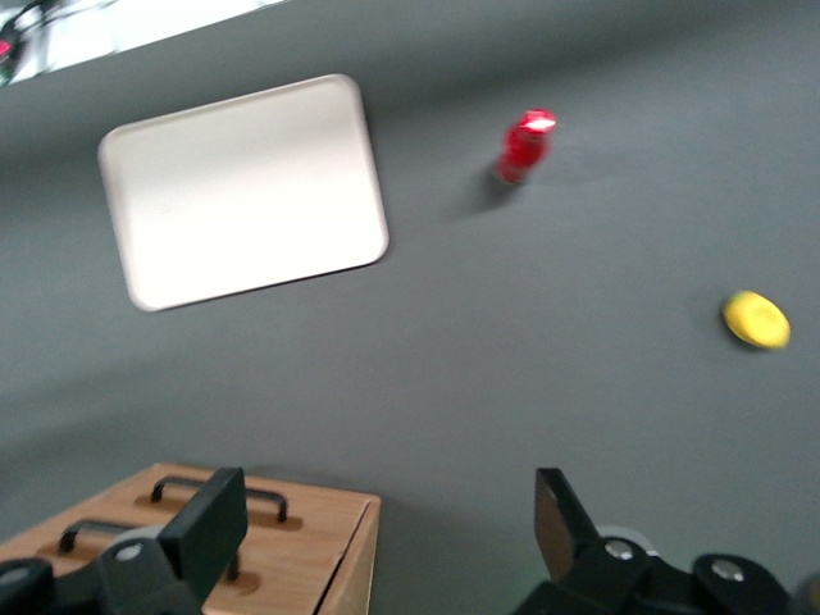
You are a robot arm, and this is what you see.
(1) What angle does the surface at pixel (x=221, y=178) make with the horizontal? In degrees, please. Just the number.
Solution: 0
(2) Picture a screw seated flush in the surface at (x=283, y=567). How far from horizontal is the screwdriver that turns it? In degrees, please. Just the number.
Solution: 2
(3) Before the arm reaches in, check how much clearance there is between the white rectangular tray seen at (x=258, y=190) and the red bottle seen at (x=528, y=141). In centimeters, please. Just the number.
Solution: 16.2
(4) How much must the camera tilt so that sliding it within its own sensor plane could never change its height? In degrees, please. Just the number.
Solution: 4
